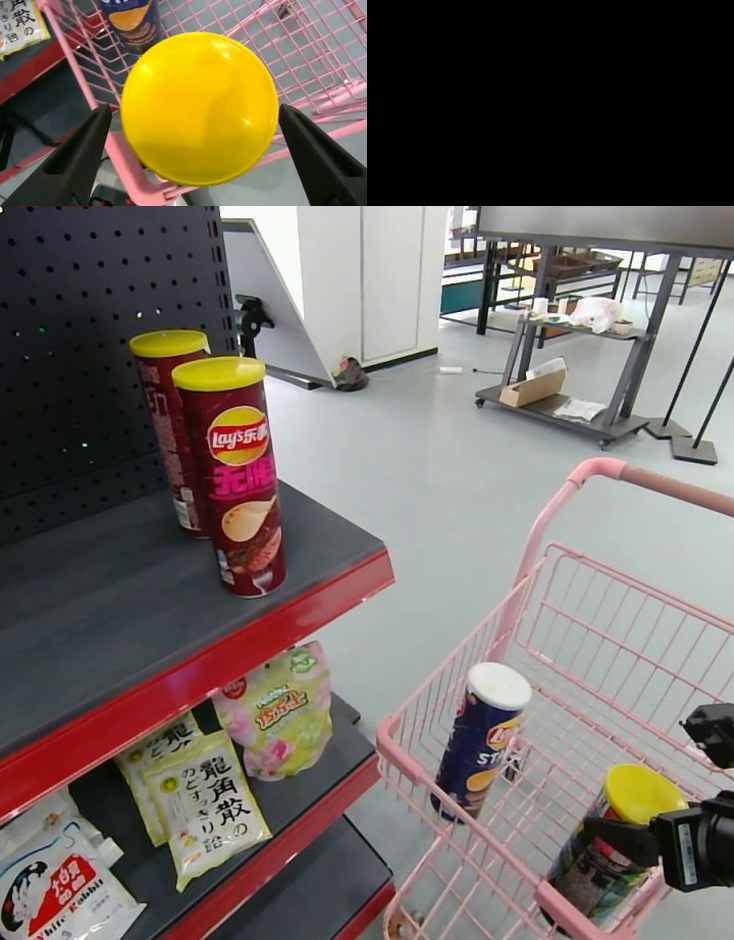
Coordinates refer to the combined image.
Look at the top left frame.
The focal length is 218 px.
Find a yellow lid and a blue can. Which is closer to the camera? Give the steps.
Yellow lid: at (197, 79), depth ≈ 10.7 cm
Blue can: at (128, 16), depth ≈ 23.9 cm
Compare the depths: 10.7 < 23.9
Closer to the camera: yellow lid
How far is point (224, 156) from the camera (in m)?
0.101
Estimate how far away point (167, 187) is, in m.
0.199
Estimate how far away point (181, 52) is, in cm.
10.9
